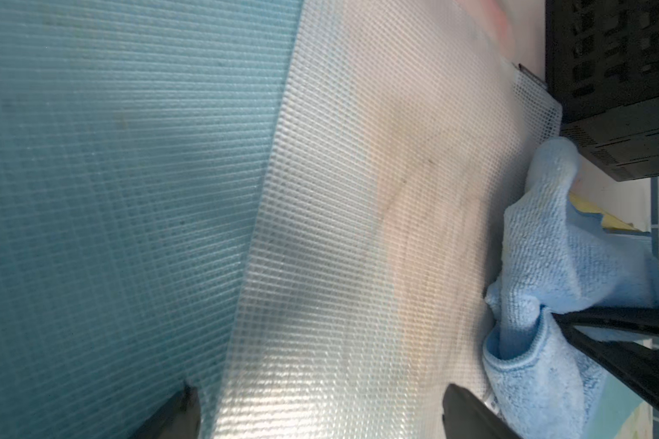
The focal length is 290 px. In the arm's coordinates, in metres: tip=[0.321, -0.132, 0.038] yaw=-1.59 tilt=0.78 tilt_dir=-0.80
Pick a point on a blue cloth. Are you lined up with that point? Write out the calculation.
Blue cloth: at (572, 266)
Spot straight below the gripper: (286, 366)
Gap right in the picture ≈ 0.166 m
Gap up in the picture ≈ 0.034 m
Picture right, in the arm's axes = (cos(yaw), sin(yaw)) = (cos(-1.59), sin(-1.59)) = (-0.019, -1.000)
Picture up, in the arm's axes = (-sin(yaw), cos(yaw)) = (1.000, -0.019)
Move = gap right × picture right + gap up × picture up = 0.166 × (-0.019, -1.000) + 0.034 × (1.000, -0.019) = (0.031, -0.167) m
Goal = tip + move = (0.321, -0.132) + (0.031, -0.167) = (0.352, -0.299) m
Length of the move = √(0.031² + (-0.167)²) = 0.170 m
Lined up (within 0.02 m)? 0.170 ≥ 0.02, so no
